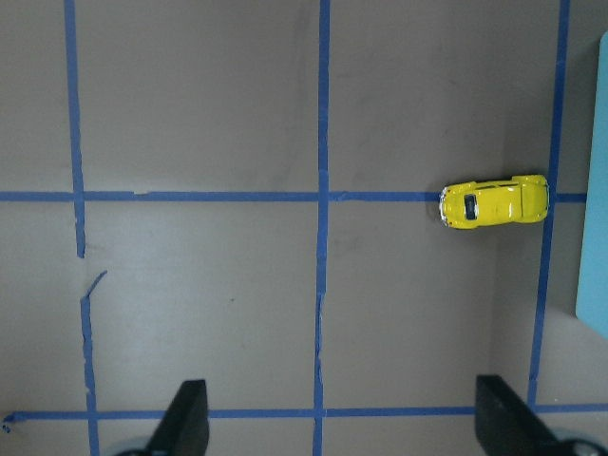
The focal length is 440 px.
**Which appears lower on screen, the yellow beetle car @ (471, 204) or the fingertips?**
the fingertips

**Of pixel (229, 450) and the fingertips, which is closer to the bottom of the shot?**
pixel (229, 450)

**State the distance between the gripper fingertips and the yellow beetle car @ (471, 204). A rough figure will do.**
about 32 centimetres

